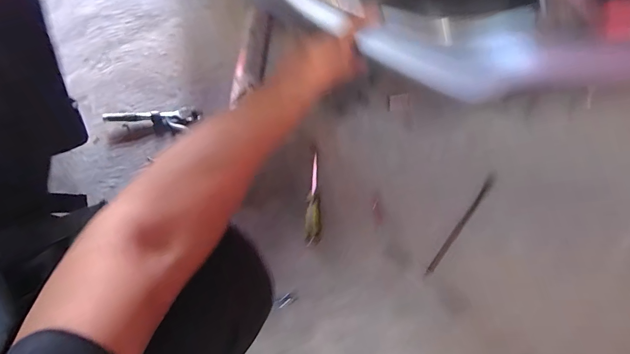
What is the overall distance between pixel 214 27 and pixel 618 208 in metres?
1.000

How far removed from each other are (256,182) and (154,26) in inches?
20.10

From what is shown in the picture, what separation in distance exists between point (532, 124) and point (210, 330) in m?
0.874

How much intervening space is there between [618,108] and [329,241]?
72.5 cm

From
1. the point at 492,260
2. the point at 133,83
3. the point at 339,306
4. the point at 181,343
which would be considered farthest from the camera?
the point at 133,83

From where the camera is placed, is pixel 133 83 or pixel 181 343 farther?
pixel 133 83

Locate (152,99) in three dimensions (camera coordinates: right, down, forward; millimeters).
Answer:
(-365, -173, 816)

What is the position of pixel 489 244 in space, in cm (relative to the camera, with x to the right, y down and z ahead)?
(37.8, 14.6, 78.6)

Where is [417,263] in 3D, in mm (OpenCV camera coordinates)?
(196, 165, 695)

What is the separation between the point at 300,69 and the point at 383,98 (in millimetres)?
496

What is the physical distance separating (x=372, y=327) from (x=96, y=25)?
93.5 centimetres

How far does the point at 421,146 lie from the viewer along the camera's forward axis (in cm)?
75.4

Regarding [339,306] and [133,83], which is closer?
[339,306]

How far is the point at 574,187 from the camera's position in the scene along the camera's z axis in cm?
80.6

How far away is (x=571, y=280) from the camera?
2.236 ft

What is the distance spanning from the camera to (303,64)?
0.411 m

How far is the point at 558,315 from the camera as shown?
632mm

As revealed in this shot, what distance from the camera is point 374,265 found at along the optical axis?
27.56 inches

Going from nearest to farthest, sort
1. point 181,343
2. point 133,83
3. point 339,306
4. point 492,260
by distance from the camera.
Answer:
point 181,343 → point 339,306 → point 492,260 → point 133,83

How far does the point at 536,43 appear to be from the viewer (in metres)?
0.469

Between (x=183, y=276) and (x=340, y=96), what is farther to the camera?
(x=340, y=96)

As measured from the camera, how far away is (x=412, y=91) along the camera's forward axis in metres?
0.847

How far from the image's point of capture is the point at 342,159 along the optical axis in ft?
2.607
